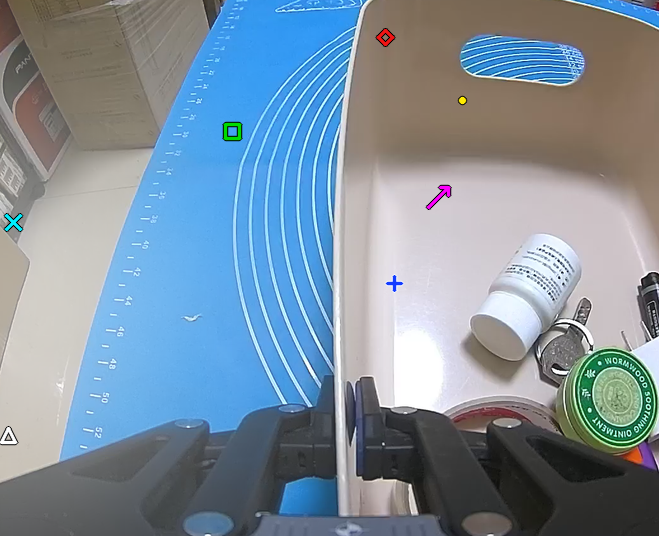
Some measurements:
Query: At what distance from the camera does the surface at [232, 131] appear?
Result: 335mm.
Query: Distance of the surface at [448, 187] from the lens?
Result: 293mm.
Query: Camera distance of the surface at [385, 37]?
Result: 232mm.
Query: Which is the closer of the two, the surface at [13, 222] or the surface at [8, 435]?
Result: The surface at [8, 435].
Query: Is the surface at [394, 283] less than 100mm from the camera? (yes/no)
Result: No.
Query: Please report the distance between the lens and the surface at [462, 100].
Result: 275mm.
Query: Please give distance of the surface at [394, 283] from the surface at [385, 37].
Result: 135mm.
